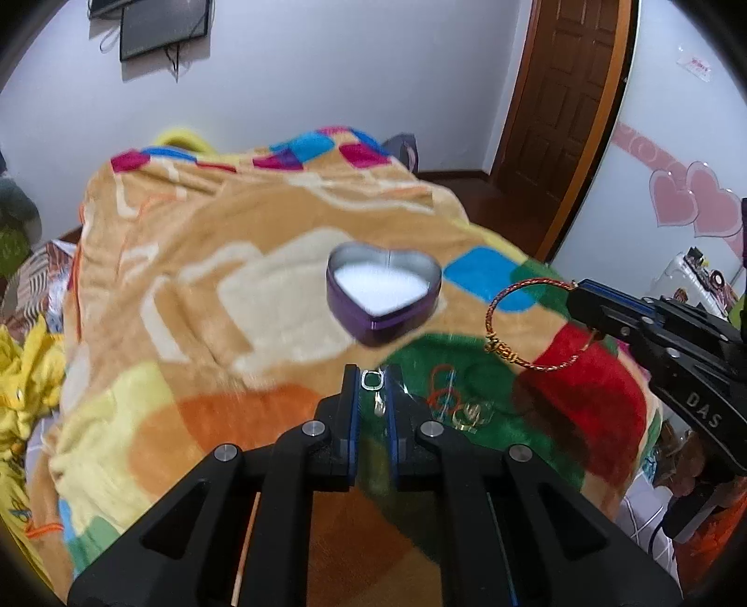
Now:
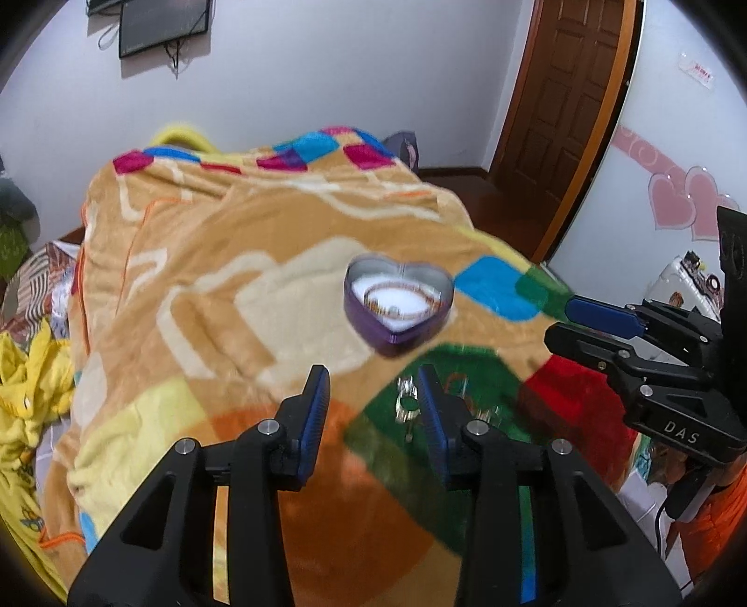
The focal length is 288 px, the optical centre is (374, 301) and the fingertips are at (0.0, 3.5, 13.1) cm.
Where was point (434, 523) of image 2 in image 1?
[412, 526]
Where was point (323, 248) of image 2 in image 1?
[309, 238]
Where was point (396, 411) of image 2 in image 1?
[375, 403]
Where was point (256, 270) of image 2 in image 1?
[240, 260]
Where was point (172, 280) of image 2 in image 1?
[158, 271]
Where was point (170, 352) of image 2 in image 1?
[149, 339]
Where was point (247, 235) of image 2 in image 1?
[233, 226]
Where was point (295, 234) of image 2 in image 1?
[281, 225]
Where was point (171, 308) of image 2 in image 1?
[154, 297]
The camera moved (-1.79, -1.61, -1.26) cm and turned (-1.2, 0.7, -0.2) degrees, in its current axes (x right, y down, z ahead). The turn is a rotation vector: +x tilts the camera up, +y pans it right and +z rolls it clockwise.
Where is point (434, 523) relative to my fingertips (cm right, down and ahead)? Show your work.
Same point in image 1: (412, 526)
Lens distortion: too large to triangulate
Depth by eye ~ 13.6 cm
Right of the camera ~ 3.7 cm
Down from the camera ~ 13.7 cm
From the fingertips = (right, down, depth) - fingertips = (3.7, 13.7, 13.6) - (0.0, 3.5, 13.1) = (3.7, 10.2, 0.5) cm
Is that point where the fingertips would close? no
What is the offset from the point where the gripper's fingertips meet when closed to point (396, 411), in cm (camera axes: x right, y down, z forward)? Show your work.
Same point in image 1: (375, 403)
Lens distortion: small
With the camera's turn undone = (375, 403) rotated by (1.2, -0.7, 0.2) degrees = (371, 396)
Shift in x = 371 - 396 = -25 px
Pixels from centre = 371 - 374 = -3 px
Depth = (focal length * move right - pixels from centre * move ahead) / shift = (288 * (-1.79) - (-3) * (-1.26)) / (-25) = (-515.52 - 3.78) / (-25) = -519.3 / (-25) = 20.8 cm
Right of the camera ~ 1.7 cm
Down from the camera ~ 8.4 cm
From the fingertips = (right, down, depth) - fingertips = (1.7, 8.4, 20.8) - (0.0, 3.5, 13.1) = (1.7, 4.9, 7.7) cm
Is that point where the fingertips would close? no
